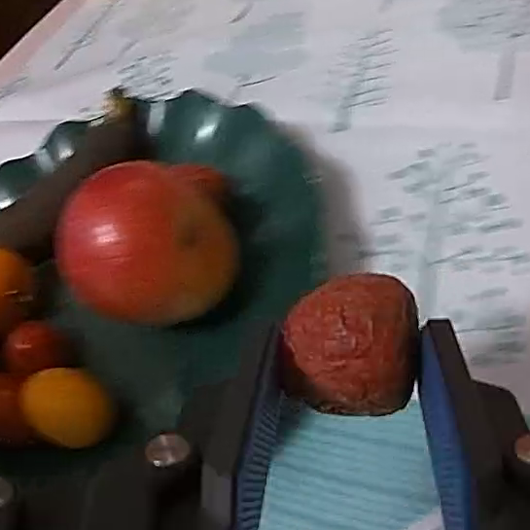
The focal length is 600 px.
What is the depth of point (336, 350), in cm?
10.8
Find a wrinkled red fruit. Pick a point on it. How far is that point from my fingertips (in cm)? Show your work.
Where the fingertips would meet: pixel (354, 345), depth ≈ 12.9 cm
Wrinkled red fruit: pixel (346, 339), depth ≈ 10.9 cm
Ahead = object depth − fingertip depth = 10.9 − 12.9 = -2.0 cm
Right of the fingertips ≈ -0.2 cm
Down from the fingertips ≈ -0.7 cm
Distance = √(ahead² + right² + down²) = √((-2.0)² + (-0.2)² + (-0.7)²) = 2.1 cm
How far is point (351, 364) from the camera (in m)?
0.107
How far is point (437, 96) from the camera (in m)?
0.307
